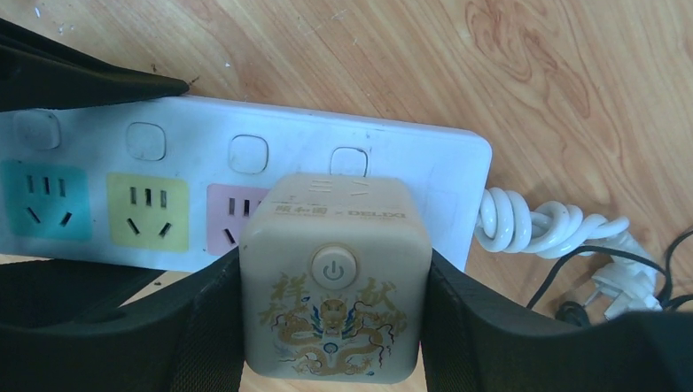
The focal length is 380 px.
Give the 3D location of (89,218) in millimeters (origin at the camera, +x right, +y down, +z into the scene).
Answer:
(-112, 10, 166)

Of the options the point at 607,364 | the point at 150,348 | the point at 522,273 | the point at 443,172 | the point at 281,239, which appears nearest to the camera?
the point at 607,364

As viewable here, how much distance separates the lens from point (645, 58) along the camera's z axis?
180 millimetres

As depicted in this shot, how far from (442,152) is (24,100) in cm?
14.1

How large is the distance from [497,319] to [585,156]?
0.163 metres

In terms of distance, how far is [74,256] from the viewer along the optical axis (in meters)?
0.172

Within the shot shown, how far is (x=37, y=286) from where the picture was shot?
15.4 centimetres

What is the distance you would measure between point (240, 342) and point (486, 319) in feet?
0.263

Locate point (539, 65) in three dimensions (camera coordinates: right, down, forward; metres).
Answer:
(0.092, -0.062, 0.180)

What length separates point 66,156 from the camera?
0.516ft

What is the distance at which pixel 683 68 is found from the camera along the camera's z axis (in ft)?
0.598

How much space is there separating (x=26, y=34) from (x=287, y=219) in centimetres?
12.2

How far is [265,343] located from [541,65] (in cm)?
17.2

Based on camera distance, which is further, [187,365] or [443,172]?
[443,172]

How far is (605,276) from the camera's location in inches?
8.18

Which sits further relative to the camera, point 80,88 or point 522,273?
point 522,273

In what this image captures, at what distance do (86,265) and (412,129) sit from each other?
0.156 meters

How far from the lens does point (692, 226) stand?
0.690ft

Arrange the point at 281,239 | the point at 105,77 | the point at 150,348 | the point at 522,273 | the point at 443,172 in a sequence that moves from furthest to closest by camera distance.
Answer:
1. the point at 522,273
2. the point at 443,172
3. the point at 105,77
4. the point at 281,239
5. the point at 150,348

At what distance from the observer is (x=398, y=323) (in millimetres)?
114

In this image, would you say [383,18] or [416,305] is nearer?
[416,305]

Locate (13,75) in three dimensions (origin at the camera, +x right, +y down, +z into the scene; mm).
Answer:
(-92, -33, 105)

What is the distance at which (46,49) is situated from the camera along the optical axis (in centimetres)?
14.1
